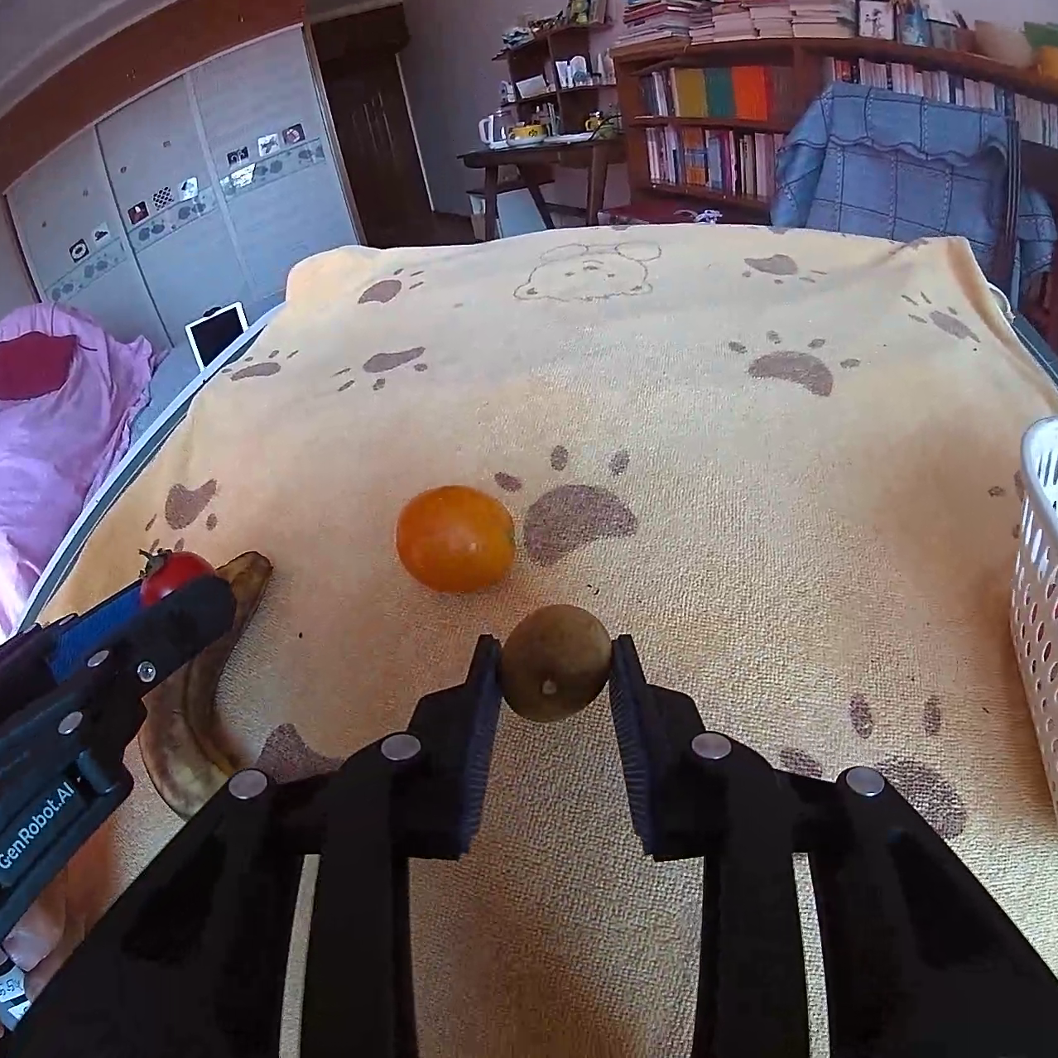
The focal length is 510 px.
<question>Once the picture is given a quarter turn to the left, is the tomato at pixel (172, 574) positioned higher or lower than the orange at pixel (454, 540)?
A) higher B) lower</question>
<answer>B</answer>
<question>Which way should a virtual pan shift the view, left or right, so that the tomato at pixel (172, 574) drifts toward the centre?
A) right B) left</question>
<answer>B</answer>
<question>If a scanner read this picture from top to bottom, which of the orange at pixel (454, 540) or the banana would get scanned first?
A) the orange B) the banana</question>
<answer>A</answer>
<question>Tap the small round brown fruit at pixel (557, 662) on its left side, camera view. Does the small round brown fruit at pixel (557, 662) end up farther or closer, relative to the banana?
A) farther B) closer</question>
<answer>A</answer>
<question>Looking at this photo, which side of the small round brown fruit at pixel (557, 662) holds the banana, left or right?
A) right B) left</question>
<answer>B</answer>
<question>Would it be correct to say the small round brown fruit at pixel (557, 662) sits farther from the lens than the orange at pixel (454, 540)?
A) yes B) no</question>
<answer>B</answer>
